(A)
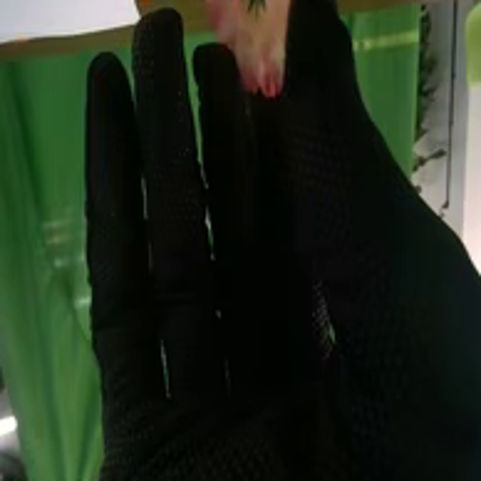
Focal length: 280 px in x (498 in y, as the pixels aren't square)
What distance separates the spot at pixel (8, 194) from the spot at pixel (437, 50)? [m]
approx 3.22 m
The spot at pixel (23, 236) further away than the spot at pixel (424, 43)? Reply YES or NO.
NO
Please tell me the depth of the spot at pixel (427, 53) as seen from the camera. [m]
It's roughly 2.64 m from the lens.
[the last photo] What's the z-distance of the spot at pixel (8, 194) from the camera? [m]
1.15 m, roughly.
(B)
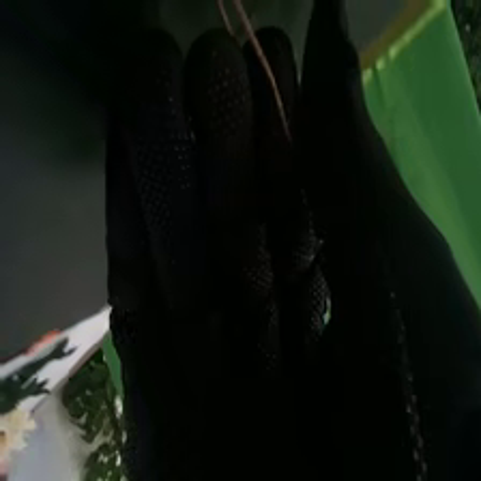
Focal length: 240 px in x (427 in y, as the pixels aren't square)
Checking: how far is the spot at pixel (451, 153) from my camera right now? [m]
Estimated at 1.13 m.
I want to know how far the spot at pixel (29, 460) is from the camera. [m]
The camera is 2.46 m from the spot at pixel (29, 460).
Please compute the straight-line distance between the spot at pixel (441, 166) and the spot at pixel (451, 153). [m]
roughly 0.05 m
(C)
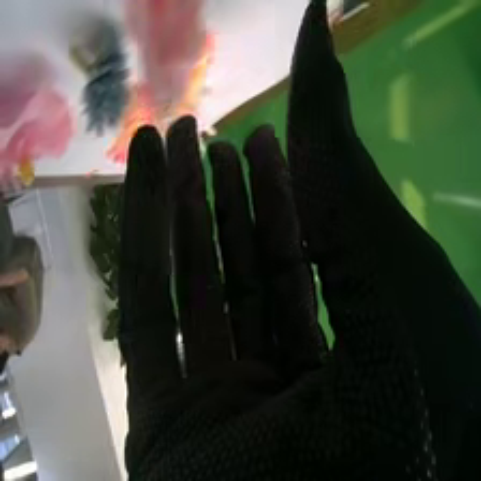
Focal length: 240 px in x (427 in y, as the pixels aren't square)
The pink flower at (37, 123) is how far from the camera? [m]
It's 0.14 m away.
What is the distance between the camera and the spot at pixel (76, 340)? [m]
Roughly 2.74 m.
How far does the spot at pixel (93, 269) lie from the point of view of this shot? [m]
2.86 m.
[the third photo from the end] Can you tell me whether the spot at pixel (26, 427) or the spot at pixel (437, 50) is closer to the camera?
Going with the spot at pixel (26, 427).
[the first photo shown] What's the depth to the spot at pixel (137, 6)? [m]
0.30 m from the camera.
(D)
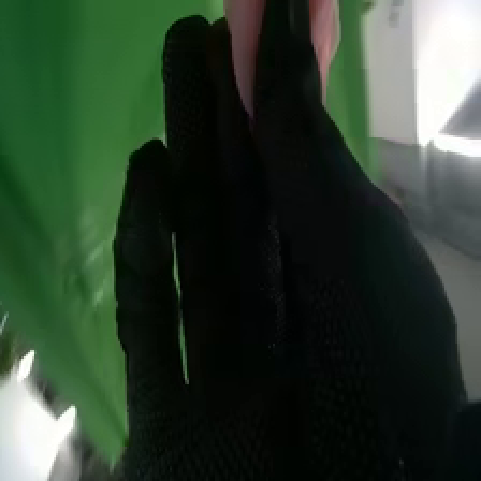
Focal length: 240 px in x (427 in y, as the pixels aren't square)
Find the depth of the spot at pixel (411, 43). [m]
It's roughly 2.60 m from the lens.
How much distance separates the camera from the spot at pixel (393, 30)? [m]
That's 2.66 m.
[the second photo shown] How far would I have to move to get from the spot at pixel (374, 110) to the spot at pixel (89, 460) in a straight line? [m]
About 3.41 m apart.
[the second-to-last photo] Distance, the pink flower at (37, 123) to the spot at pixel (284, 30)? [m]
approx 0.20 m
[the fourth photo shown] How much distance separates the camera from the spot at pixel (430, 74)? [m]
Looks like 2.68 m.
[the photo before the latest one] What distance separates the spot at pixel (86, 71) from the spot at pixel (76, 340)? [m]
Somewhere around 3.24 m.
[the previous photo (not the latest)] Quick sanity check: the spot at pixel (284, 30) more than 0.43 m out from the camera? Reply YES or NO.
NO
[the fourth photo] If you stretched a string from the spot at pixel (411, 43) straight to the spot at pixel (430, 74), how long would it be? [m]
It comes to 0.32 m.
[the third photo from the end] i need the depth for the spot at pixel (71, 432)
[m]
About 2.72 m from the camera.
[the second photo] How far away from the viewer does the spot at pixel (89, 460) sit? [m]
Looks like 2.78 m.
